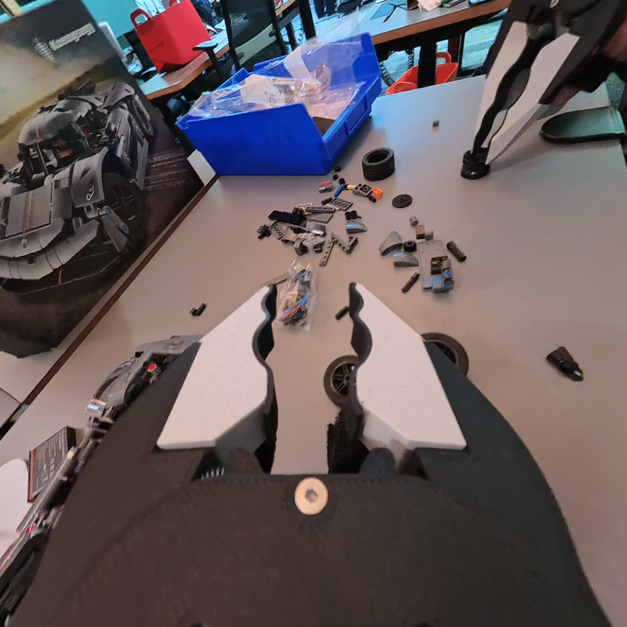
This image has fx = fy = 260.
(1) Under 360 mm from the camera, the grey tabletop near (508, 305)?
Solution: Yes.
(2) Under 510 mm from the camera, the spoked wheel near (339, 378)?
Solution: Yes.
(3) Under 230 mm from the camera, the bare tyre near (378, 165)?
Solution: No.
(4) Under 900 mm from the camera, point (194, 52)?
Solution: No.
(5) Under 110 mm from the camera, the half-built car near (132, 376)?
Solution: No.
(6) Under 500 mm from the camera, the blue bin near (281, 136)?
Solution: Yes.
